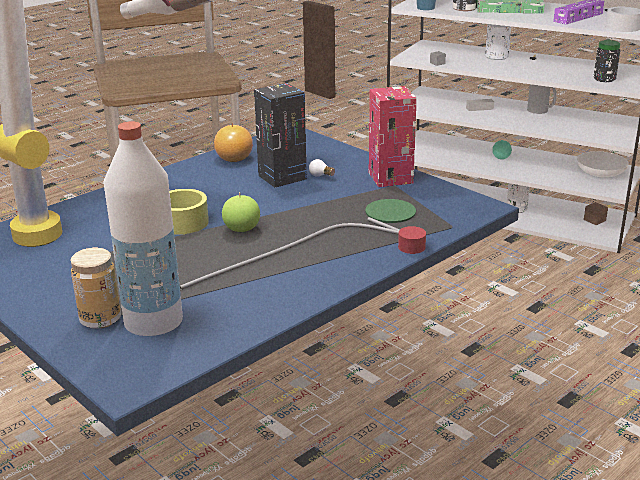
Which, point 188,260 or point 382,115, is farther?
point 382,115

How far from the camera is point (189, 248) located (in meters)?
1.518

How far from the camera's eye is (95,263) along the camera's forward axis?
1.253 meters

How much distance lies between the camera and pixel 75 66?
14.903 feet

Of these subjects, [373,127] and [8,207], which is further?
[8,207]

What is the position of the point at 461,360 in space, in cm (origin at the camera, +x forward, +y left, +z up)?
(222.7, -36.1, -30.7)

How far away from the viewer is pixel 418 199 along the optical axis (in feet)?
5.511

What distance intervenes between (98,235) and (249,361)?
46.6 centimetres

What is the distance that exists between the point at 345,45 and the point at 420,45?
1922 millimetres

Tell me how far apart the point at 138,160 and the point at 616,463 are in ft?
4.203

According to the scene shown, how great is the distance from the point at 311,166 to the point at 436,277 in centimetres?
94.2

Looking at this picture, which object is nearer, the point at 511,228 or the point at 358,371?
the point at 358,371

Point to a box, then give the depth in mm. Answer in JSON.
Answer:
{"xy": [392, 136], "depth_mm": 1686}

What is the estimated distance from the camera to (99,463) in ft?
6.278

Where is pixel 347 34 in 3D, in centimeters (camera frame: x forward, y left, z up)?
(501.4, -15.8, 118.0)

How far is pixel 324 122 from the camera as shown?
3.758 metres

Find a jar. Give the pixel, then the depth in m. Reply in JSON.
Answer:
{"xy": [95, 288], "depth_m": 1.263}

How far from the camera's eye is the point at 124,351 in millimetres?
1251

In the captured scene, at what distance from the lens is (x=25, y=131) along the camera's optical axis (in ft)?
4.769
